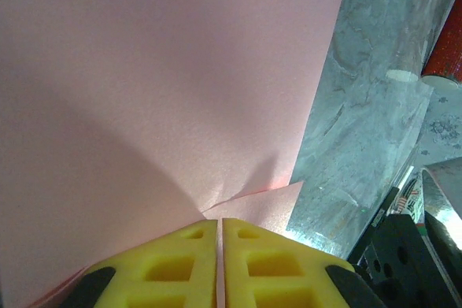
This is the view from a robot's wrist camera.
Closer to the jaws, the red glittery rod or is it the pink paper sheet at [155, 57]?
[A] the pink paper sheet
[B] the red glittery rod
[A] the pink paper sheet
